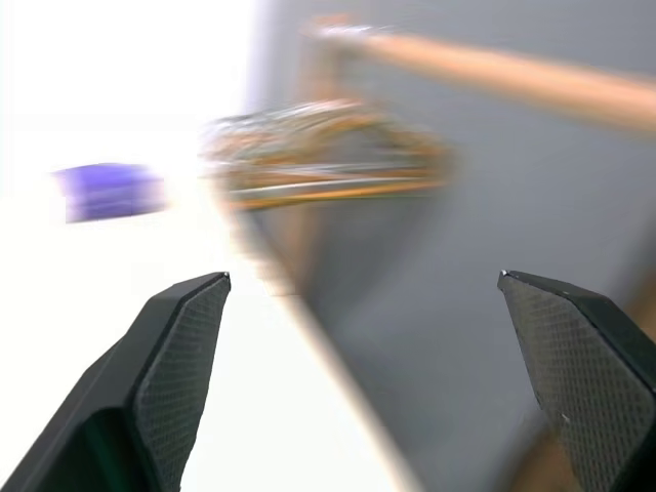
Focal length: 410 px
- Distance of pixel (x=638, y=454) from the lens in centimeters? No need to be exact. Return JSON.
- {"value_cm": 6}
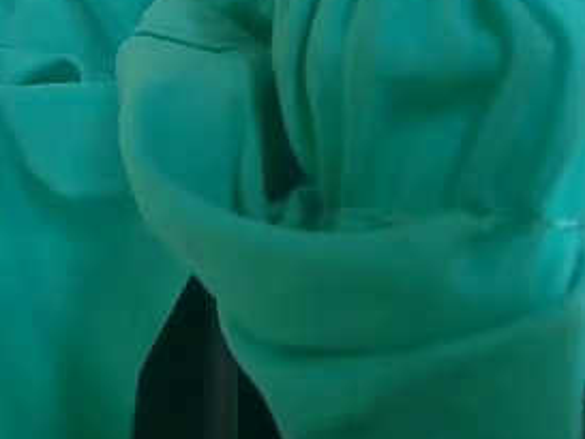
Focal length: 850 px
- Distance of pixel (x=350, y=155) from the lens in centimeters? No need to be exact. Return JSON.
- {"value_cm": 6}
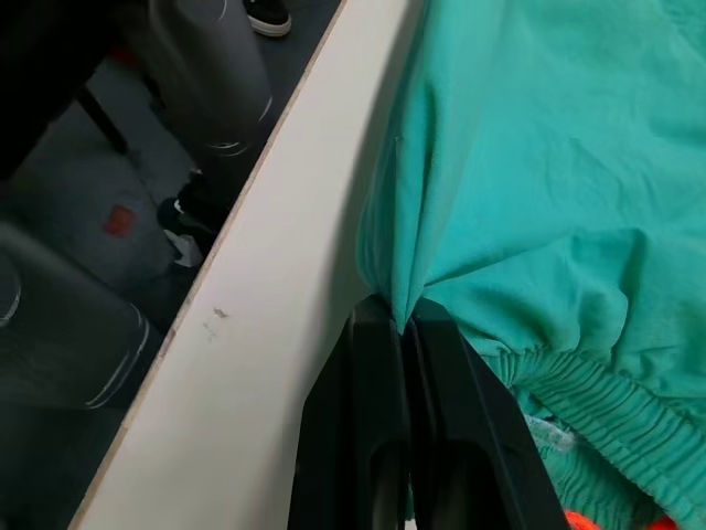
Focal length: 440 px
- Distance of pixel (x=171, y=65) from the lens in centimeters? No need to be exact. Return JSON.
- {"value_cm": 32}
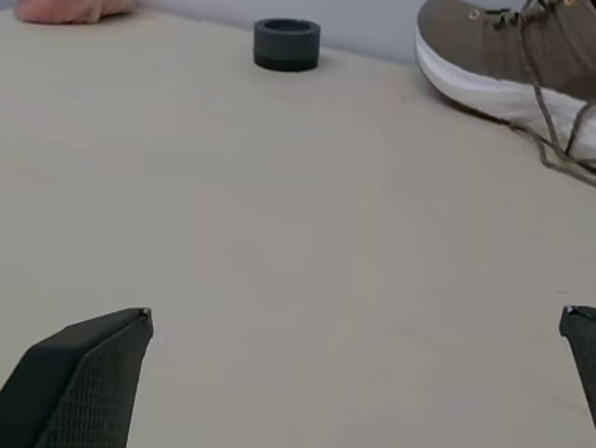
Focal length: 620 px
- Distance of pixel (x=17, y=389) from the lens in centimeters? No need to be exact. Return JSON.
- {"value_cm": 7}
